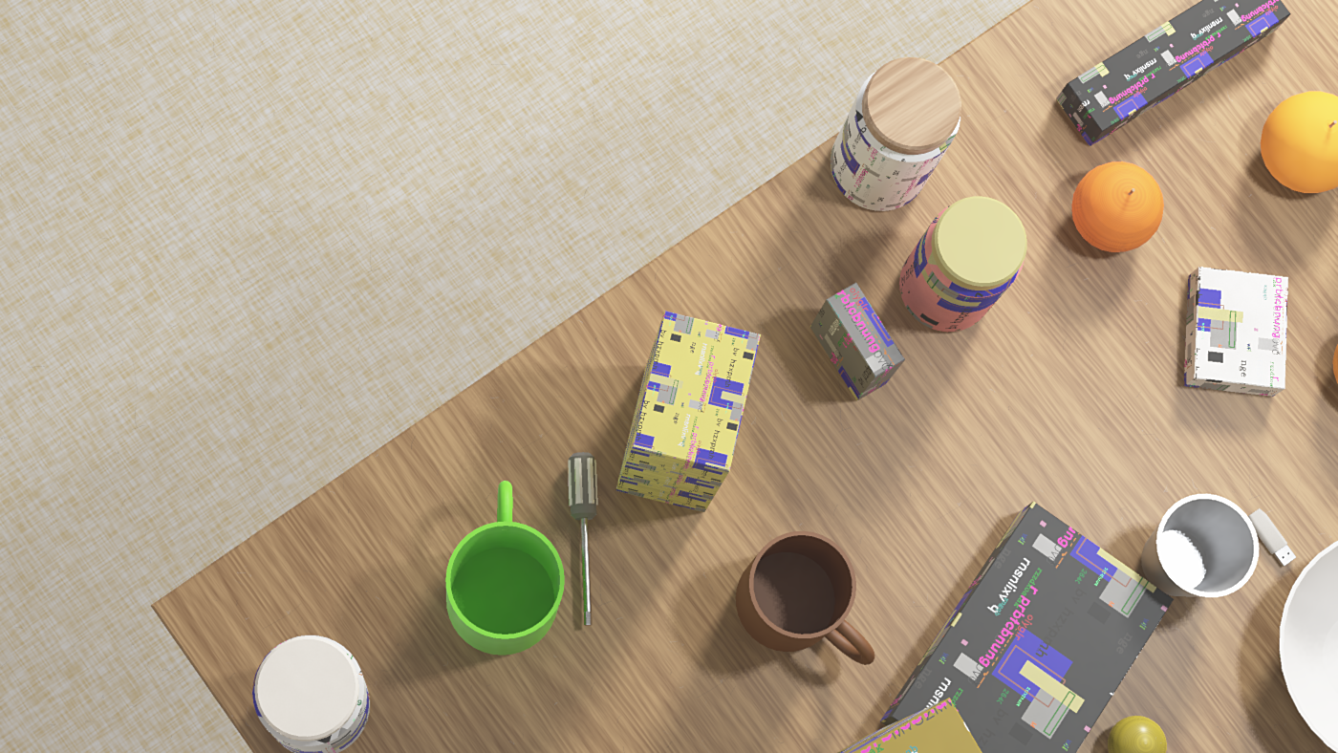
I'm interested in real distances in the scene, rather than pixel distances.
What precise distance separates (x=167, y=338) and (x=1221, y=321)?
51.15 inches

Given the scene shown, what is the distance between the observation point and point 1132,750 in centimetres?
164.3

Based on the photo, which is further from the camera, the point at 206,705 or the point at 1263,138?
the point at 206,705

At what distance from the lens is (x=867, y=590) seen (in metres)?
1.693

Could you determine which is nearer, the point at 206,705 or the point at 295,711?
the point at 295,711

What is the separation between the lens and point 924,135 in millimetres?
1631

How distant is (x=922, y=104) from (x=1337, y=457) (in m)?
0.439

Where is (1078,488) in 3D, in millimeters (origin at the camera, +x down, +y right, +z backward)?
(86, 313, -1727)

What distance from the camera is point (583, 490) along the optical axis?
1.671m

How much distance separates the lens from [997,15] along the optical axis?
9.067 feet

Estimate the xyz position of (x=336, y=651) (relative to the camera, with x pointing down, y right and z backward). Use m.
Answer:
(0.184, -0.223, -1.516)

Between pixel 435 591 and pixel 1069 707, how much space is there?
1.546 ft

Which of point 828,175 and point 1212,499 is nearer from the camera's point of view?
point 1212,499

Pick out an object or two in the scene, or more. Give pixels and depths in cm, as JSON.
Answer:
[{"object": "jar", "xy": [963, 264], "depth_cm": 162.9}, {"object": "plug", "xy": [1271, 537], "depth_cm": 172.4}]

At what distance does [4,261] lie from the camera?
2578mm

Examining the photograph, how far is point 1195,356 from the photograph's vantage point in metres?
1.733

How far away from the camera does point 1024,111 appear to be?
1.796 m

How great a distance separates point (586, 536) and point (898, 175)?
354 mm
